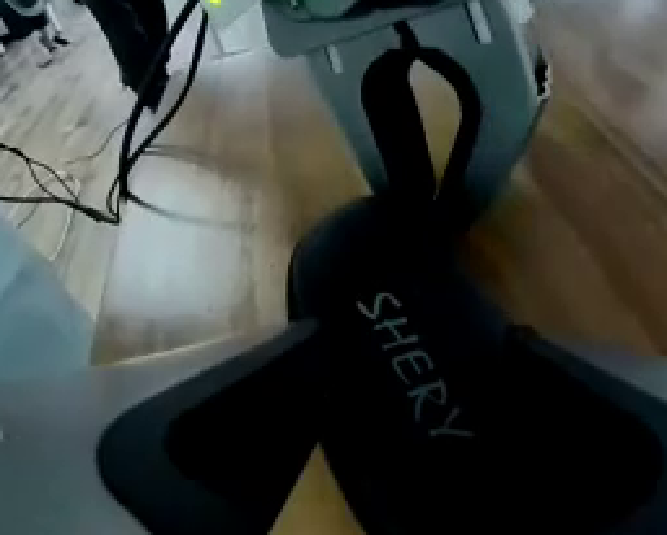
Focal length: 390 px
**Question:** Range to the case @ x=442, y=377, in cm?
**Answer:** It's roughly 11.0 cm from the lens.

**Question:** Give me the depth of the spot at pixel x=595, y=66. Report lengths in cm.
**Answer:** Roughly 22.4 cm from the viewpoint.

**Question:** Q: distance between the spot at pixel x=595, y=66 and the case @ x=442, y=377, in cm?
**Answer:** Straight line: 26.6 cm.

**Question:** Quick one: depth of the spot at pixel x=190, y=92, in cm?
**Answer:** Looks like 31.1 cm.

**Question:** is the spot at pixel x=634, y=209 closer than 38 cm to the camera
Reply YES or NO.
**Answer:** YES

